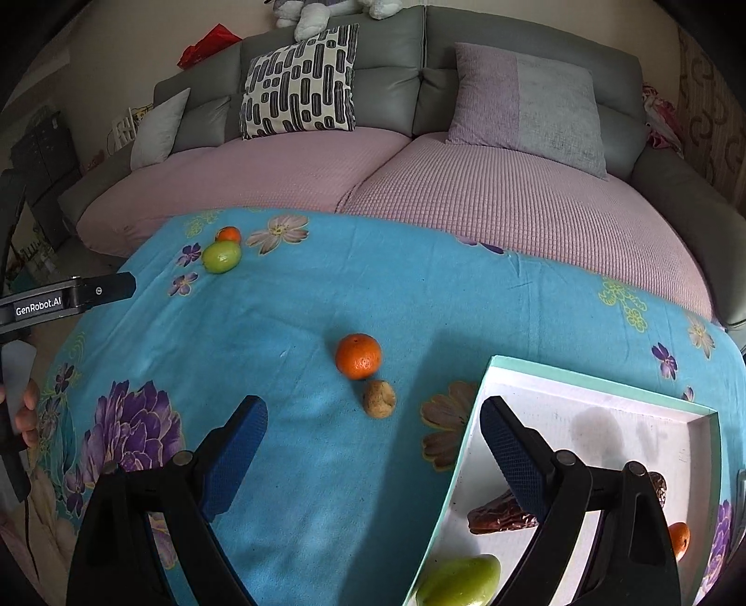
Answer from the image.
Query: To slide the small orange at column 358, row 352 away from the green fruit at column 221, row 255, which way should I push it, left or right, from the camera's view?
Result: right
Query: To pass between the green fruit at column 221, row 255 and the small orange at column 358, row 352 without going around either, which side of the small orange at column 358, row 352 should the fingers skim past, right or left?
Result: left
